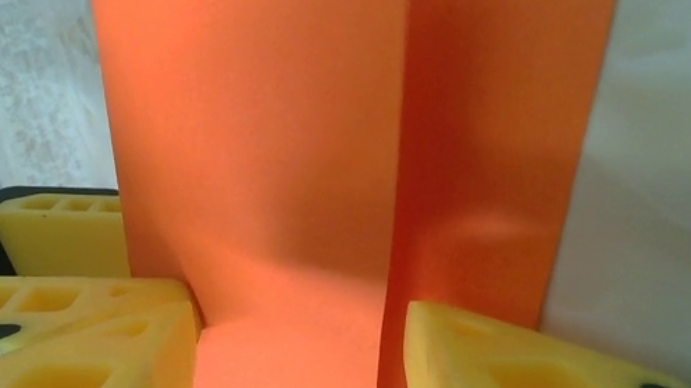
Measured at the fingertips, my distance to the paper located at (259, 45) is 4.9 cm.
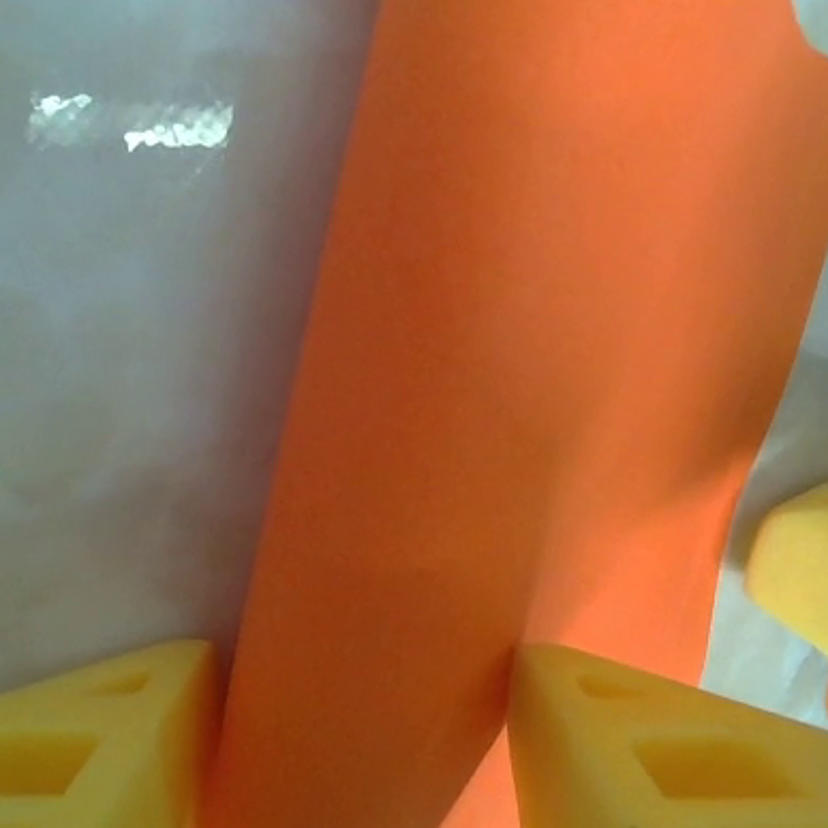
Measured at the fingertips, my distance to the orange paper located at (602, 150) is 6.2 cm.
